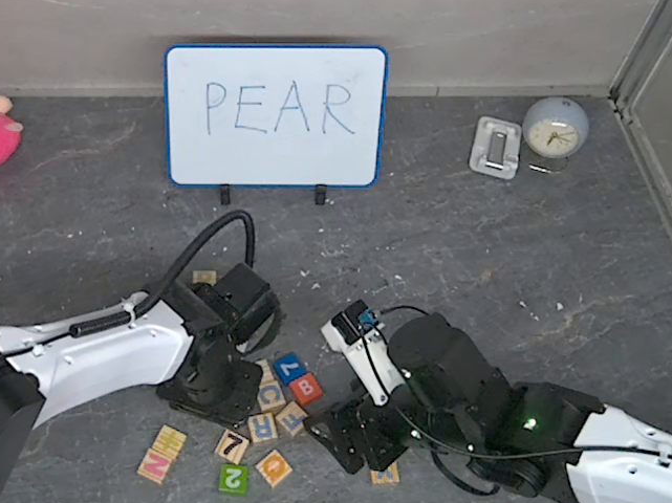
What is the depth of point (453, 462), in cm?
86.8
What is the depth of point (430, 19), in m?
1.159
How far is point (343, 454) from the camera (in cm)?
72.0
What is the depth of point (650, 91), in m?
1.240
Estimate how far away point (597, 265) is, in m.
1.038
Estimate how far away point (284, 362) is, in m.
0.933
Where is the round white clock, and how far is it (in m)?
(556, 127), 1.095 m
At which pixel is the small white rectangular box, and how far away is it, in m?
(494, 149), 1.144 m
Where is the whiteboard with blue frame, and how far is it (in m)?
(286, 114), 1.048 m
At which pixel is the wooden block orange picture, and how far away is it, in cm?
(275, 468), 84.7 cm
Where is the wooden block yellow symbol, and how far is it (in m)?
(168, 440), 0.867 m
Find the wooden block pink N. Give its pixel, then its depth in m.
(155, 466), 0.856 m
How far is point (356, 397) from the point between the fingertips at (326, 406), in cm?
9.8
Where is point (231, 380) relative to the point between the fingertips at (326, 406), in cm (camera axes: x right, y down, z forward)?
-10.2, -3.3, -2.3
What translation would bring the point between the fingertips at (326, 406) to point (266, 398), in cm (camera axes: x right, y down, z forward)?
-5.9, 2.0, 9.1
